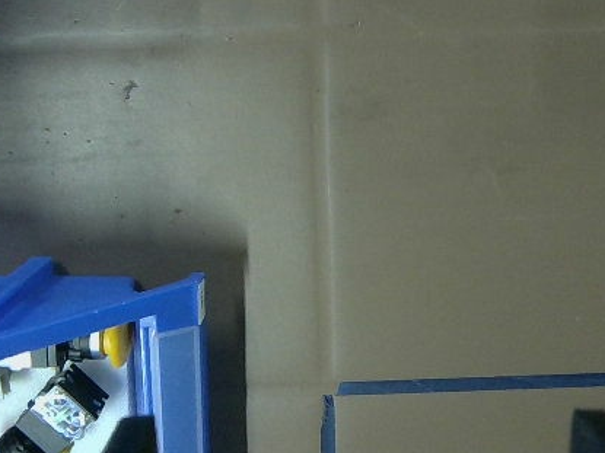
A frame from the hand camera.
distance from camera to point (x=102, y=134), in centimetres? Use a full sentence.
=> Point (x=102, y=134) appears at a camera distance of 42.4cm.
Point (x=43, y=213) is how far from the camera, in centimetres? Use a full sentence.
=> Point (x=43, y=213) lies at roughly 43.8cm from the camera.
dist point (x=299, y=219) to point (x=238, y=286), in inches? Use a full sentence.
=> Measured point to point, point (x=299, y=219) and point (x=238, y=286) are 2.4in apart.
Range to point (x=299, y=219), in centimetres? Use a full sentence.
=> In this image, the depth of point (x=299, y=219) is roughly 43.7cm.
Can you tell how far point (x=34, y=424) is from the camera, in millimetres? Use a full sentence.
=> Point (x=34, y=424) appears at a camera distance of 416mm.
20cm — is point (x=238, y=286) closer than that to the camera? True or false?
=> false
